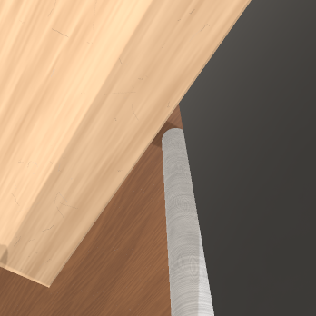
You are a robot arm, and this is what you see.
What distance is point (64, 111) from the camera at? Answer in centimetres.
30.5 centimetres.
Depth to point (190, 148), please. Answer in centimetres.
92.6 centimetres.
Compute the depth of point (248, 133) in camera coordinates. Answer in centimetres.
70.5 centimetres.
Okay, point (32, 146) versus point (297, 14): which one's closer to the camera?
Point (32, 146).
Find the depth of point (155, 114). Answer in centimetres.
30.7 centimetres.
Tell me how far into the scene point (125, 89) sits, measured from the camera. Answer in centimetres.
29.8 centimetres.
